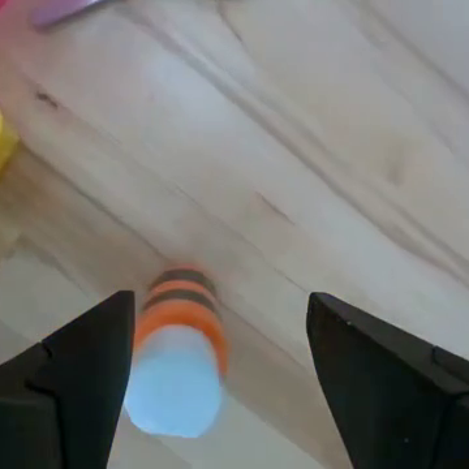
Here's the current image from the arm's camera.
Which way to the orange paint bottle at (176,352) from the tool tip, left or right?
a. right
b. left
b
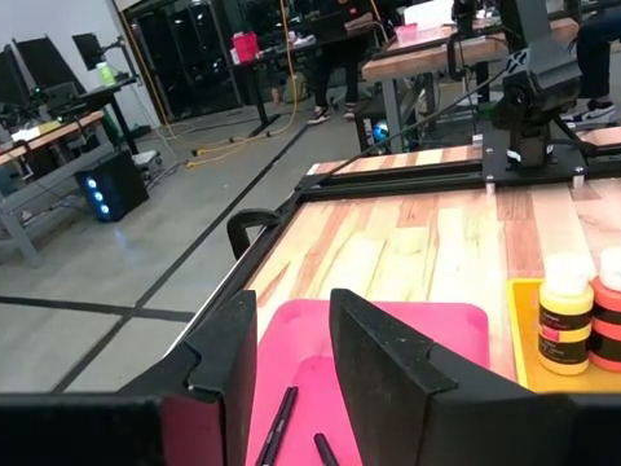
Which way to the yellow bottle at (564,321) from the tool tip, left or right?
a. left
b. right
b
